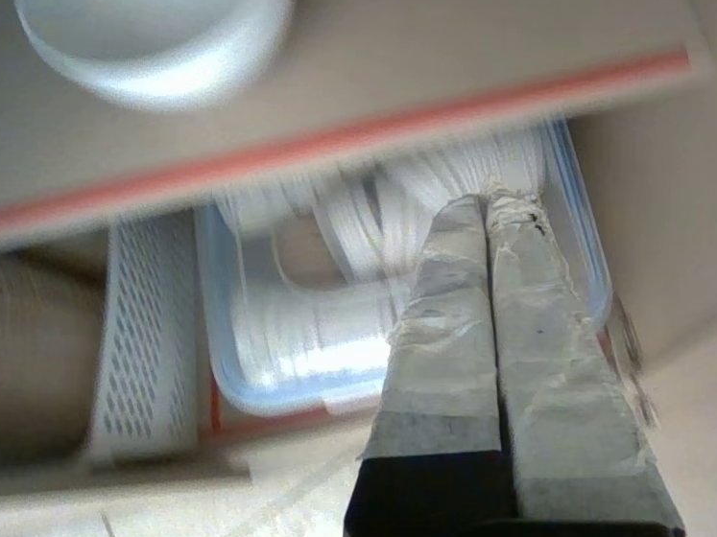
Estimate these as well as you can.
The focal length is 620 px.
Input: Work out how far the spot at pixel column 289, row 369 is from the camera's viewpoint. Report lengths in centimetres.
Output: 48 cm.
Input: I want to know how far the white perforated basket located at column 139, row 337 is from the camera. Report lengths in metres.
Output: 0.59 m.
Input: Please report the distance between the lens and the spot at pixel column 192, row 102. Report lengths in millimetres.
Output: 305 mm.
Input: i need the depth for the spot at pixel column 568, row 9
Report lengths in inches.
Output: 11 in.
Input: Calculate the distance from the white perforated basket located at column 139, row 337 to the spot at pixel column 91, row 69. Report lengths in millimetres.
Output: 371 mm.
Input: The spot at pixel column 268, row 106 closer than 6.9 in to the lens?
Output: No.
